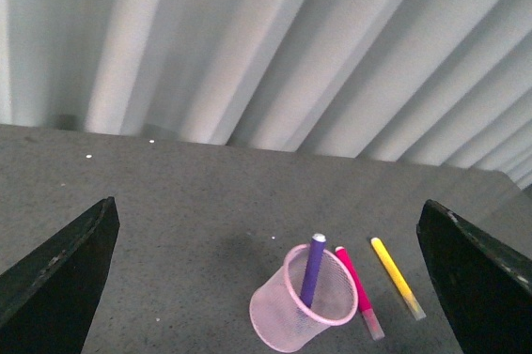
The cup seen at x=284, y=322: how far in front of the fingers, along the direction the hand points, in millimeters?

169 millimeters.

How much left-right adjustment before the fingers are lined up with the cup, in millimeters?

Right by 49 millimeters.

In the hand cam, gripper up or down to aim squarely at the cup?

Down.

